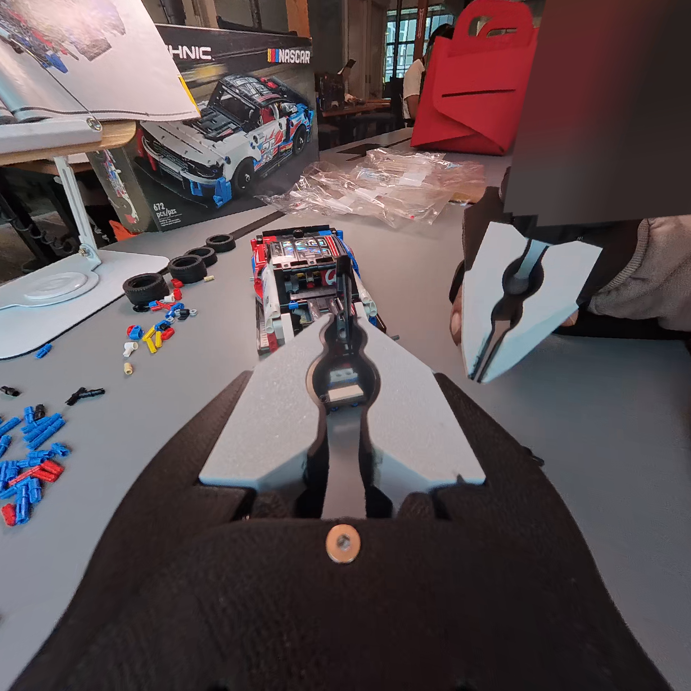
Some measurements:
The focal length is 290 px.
<question>Is it the case that point column 63, row 8 is closer to the camera than point column 8, row 371? Write 1 for yes and 0 for no.</question>
<answer>0</answer>
<question>I'd like to know which is nearer the camera: point column 415, row 229 or point column 637, row 584.</question>
<answer>point column 637, row 584</answer>
<question>Which one's nearer, point column 478, row 305 or point column 574, row 413?</question>
<answer>point column 478, row 305</answer>
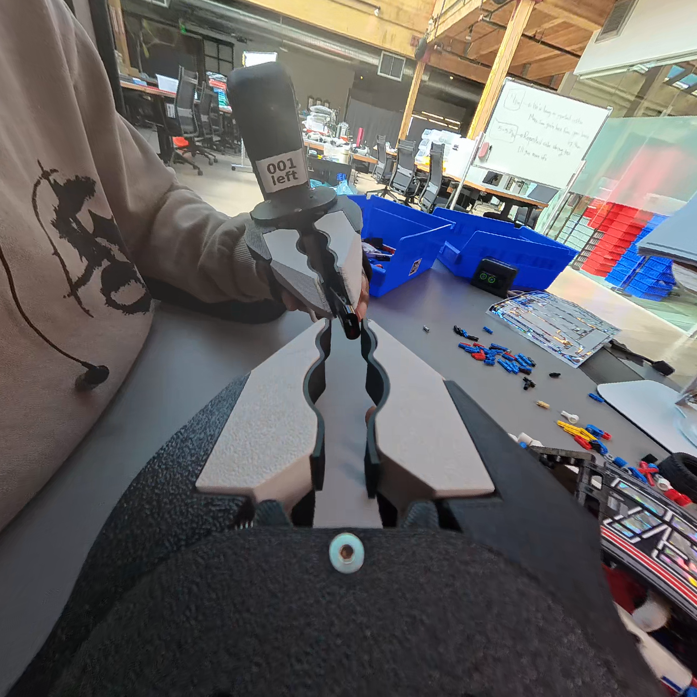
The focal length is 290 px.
<question>Is it the case that point column 616, row 346 is closer to the camera than point column 587, row 423? Write 1 for yes and 0 for no.</question>
<answer>0</answer>
<question>I'd like to know which is nearer the camera: point column 595, row 398 or point column 433, row 405.</question>
<answer>point column 433, row 405</answer>
<question>Which one's nearer, point column 627, row 43 or point column 513, row 92?</question>
<answer>point column 513, row 92</answer>
